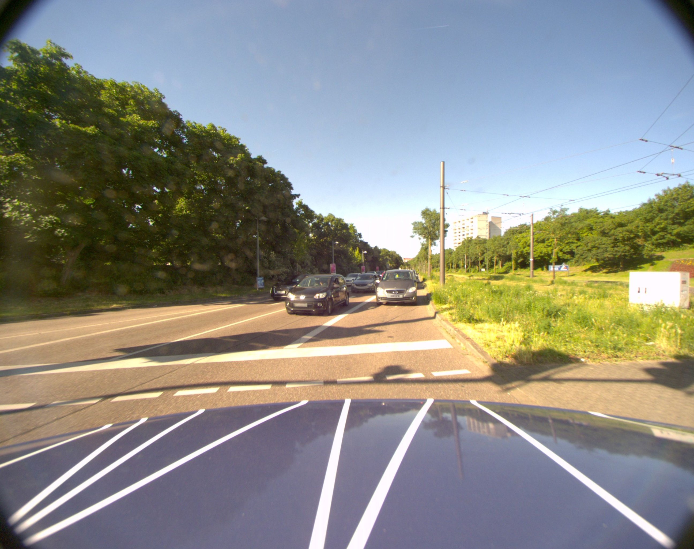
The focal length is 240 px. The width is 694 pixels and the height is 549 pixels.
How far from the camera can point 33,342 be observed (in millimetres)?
6400

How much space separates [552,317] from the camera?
649 cm

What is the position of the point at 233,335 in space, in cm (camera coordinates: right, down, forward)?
(-313, 158, 667)

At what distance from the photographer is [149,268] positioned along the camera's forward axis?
1576 cm

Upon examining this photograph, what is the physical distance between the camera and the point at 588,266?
42896 millimetres

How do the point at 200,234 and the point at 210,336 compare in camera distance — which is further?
the point at 200,234

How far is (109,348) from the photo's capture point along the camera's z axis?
18.5 ft

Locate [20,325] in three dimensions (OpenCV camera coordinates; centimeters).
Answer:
(-1187, 174, 881)

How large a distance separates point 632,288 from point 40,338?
1840cm

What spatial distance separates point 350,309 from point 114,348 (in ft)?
23.9

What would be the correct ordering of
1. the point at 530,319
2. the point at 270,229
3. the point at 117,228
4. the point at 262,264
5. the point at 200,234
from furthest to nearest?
the point at 262,264
the point at 270,229
the point at 200,234
the point at 117,228
the point at 530,319

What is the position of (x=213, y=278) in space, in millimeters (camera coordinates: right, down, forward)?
(-10523, 125, 18969)

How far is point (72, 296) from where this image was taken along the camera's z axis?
12.2 metres

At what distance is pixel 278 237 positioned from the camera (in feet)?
77.0

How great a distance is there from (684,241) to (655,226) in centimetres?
427

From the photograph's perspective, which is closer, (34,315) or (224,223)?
(34,315)

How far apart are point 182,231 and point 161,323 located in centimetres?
921

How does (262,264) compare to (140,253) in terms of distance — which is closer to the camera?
(140,253)

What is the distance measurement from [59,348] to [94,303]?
8.53m

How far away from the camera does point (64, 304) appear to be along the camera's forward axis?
11354 mm

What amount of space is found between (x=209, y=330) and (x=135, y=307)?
26.4ft

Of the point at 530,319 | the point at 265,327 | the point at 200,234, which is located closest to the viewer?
the point at 530,319

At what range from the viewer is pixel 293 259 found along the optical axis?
3139 centimetres
